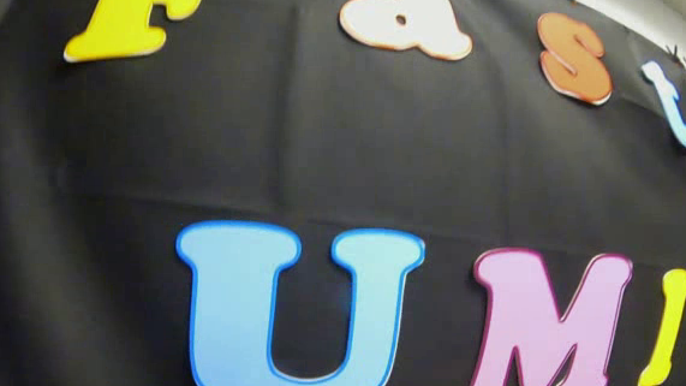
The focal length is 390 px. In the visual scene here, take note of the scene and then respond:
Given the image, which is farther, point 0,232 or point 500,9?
point 500,9

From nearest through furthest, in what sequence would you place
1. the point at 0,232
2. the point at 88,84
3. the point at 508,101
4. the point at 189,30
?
the point at 0,232
the point at 88,84
the point at 189,30
the point at 508,101

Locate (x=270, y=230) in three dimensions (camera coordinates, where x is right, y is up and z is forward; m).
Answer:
(-0.091, -0.053, 0.477)

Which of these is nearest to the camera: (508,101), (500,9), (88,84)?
(88,84)

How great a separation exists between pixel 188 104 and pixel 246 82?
0.092 m

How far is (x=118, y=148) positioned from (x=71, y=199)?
0.349 feet

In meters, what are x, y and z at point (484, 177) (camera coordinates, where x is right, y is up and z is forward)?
(0.216, 0.031, 0.556)

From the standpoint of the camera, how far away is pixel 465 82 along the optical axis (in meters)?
0.595

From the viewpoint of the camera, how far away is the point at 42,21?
1.633 feet

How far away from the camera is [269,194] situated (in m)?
0.489

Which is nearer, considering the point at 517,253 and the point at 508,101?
the point at 517,253

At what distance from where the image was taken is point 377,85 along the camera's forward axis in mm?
561

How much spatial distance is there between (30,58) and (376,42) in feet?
1.946

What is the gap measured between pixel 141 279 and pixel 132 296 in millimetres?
29

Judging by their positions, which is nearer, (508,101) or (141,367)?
(141,367)

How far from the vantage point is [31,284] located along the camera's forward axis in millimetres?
390

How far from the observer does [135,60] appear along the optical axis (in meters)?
0.505

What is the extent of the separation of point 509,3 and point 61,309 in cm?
103.4

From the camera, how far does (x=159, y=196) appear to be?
461 mm

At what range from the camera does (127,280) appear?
0.426 meters

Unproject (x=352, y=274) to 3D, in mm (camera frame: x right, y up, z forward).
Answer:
(15, -117, 482)

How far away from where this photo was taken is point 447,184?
0.540 meters

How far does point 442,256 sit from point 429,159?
154mm
